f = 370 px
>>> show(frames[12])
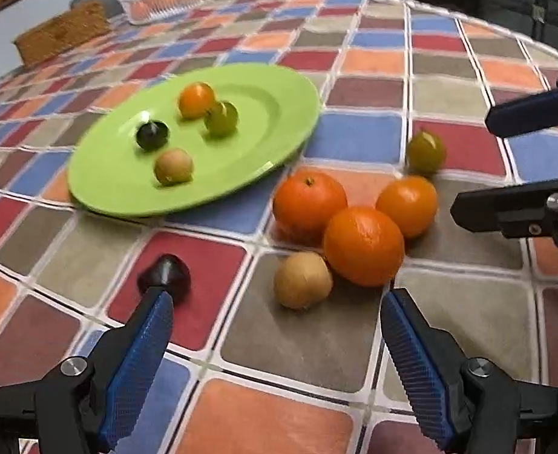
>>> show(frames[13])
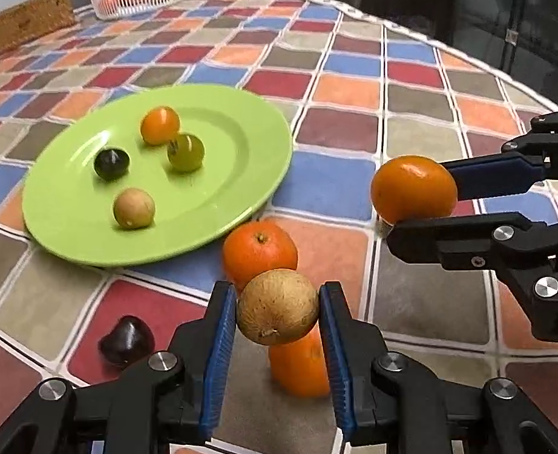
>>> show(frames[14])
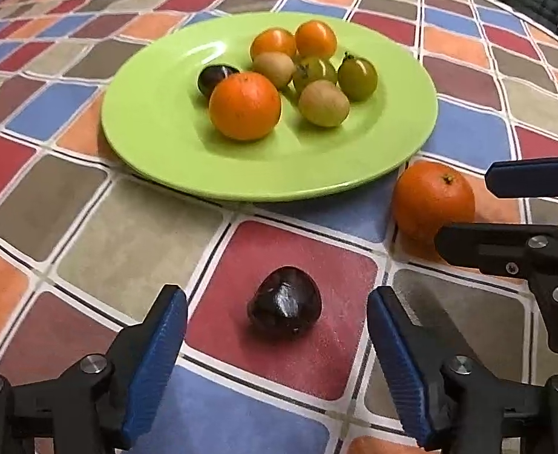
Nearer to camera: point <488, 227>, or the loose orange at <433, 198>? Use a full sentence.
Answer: Checking point <488, 227> against the loose orange at <433, 198>, the one with less depth is point <488, 227>.
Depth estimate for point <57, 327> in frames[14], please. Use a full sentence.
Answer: The camera is separated from point <57, 327> in frames[14] by 14.3 cm.
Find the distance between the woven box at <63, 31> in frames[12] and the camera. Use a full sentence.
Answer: The estimated depth of the woven box at <63, 31> in frames[12] from the camera is 72.1 cm.
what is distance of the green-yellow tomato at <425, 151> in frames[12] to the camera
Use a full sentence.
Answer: From the lens, the green-yellow tomato at <425, 151> in frames[12] is about 21.3 cm away.
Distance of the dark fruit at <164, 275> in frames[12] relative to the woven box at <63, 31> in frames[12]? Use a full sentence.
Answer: The woven box at <63, 31> in frames[12] and the dark fruit at <164, 275> in frames[12] sit about 87.8 cm from each other.
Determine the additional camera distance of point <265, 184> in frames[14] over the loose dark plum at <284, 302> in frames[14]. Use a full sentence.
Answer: Relative to the loose dark plum at <284, 302> in frames[14], point <265, 184> in frames[14] is further back by 3.7 cm.
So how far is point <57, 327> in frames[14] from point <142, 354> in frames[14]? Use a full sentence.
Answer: Point <142, 354> in frames[14] lies at a distance from point <57, 327> in frames[14] of about 9.1 cm.
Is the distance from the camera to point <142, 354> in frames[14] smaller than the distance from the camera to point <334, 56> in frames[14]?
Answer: yes
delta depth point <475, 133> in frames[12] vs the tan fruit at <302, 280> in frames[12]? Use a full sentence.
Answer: The extra depth of point <475, 133> in frames[12] over the tan fruit at <302, 280> in frames[12] is 8.5 cm.
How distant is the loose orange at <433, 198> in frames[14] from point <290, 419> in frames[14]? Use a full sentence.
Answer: Between point <290, 419> in frames[14] and the loose orange at <433, 198> in frames[14], the distance is 10.6 cm.
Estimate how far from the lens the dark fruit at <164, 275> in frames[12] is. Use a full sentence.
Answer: The dark fruit at <164, 275> in frames[12] is at a depth of 18.2 cm.
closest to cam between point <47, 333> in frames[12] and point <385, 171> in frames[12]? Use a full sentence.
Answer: Looking at point <47, 333> in frames[12] and point <385, 171> in frames[12], what sits nearer the lens is point <47, 333> in frames[12].
